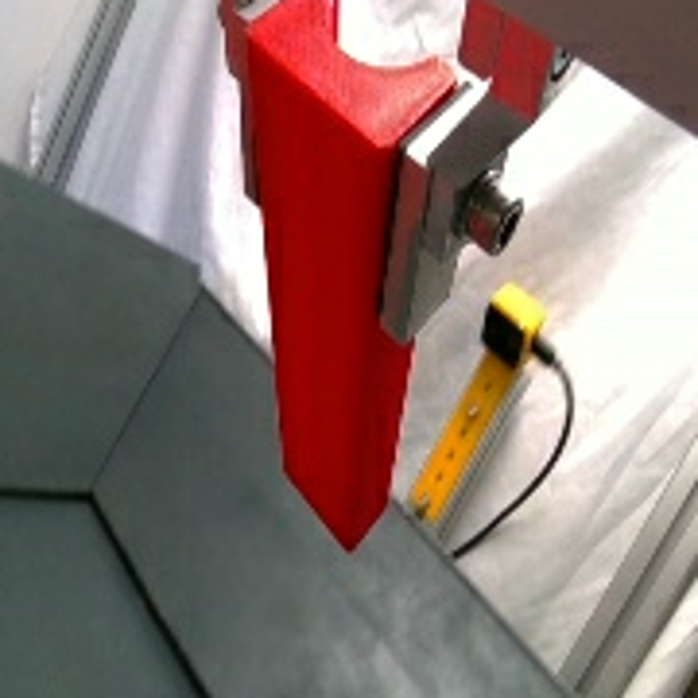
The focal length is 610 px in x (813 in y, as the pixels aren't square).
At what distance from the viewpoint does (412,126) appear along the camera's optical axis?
112 mm

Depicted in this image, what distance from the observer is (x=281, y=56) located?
120mm

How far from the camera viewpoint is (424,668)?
1.510 ft

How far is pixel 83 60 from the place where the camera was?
3.172 ft

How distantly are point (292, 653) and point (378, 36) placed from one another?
550 millimetres

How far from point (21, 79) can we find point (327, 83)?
1.04 meters

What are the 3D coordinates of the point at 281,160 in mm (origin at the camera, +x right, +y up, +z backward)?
(-15, 31, -134)

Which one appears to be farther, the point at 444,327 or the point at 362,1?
the point at 362,1

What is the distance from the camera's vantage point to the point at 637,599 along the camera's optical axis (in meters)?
0.50

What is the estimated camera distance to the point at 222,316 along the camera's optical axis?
2.157 feet

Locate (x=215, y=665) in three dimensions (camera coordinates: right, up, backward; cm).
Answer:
(-10.1, -17.9, -45.0)

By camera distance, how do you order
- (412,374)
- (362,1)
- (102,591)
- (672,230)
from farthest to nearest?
(362,1)
(412,374)
(672,230)
(102,591)

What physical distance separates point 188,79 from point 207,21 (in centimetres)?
7.1

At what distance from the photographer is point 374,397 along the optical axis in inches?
6.37

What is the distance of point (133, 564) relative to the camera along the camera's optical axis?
490 mm

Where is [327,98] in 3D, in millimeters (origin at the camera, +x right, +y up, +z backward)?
(-4, 35, -114)

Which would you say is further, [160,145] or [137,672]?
[160,145]

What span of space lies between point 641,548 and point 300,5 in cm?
48.0

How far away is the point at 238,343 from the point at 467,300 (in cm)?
23.7

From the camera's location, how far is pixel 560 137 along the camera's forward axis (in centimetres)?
61.5

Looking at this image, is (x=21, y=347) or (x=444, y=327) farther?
(x=444, y=327)

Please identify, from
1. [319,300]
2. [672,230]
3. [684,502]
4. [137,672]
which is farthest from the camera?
[672,230]

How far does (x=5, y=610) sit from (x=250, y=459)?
8.88 inches
